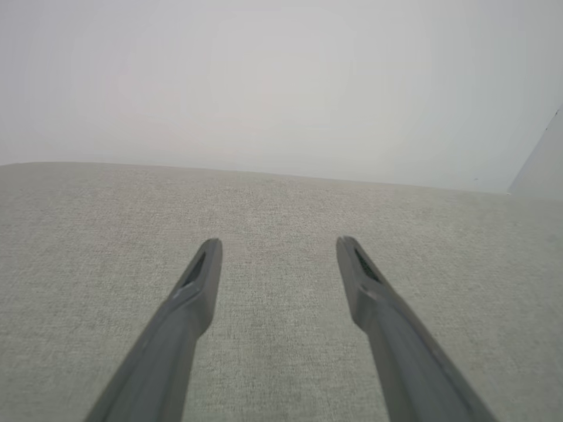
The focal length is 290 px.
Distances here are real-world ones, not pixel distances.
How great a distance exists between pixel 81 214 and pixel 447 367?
12.58 inches

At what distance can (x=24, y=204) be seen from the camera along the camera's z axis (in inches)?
11.35

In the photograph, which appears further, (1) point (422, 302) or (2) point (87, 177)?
(2) point (87, 177)

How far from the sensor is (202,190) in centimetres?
34.4

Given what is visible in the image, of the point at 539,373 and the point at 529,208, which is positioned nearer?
the point at 539,373

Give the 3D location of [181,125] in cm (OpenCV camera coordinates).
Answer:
(-18.1, -15.5, 52.0)

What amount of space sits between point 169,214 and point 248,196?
0.293 feet

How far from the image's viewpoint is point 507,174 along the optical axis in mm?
697

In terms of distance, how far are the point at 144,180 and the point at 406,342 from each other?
1.164 ft

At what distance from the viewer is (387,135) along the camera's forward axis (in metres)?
0.590

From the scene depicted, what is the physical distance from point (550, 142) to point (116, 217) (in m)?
0.882

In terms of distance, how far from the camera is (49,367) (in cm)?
16.3

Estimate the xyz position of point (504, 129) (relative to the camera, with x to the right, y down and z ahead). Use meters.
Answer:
(0.487, -0.179, 0.621)

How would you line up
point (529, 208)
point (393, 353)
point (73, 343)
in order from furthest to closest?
point (529, 208), point (73, 343), point (393, 353)

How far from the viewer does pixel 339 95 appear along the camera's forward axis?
530 mm

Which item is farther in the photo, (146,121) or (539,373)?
(146,121)

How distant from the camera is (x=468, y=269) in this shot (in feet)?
0.892

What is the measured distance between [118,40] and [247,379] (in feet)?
1.649

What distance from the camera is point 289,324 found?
0.661 ft

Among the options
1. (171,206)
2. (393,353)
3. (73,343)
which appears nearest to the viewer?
(393,353)

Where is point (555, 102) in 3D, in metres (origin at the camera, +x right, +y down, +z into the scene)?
(0.593, -0.234, 0.602)

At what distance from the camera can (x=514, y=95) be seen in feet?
1.900

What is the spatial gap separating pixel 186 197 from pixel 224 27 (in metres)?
0.297
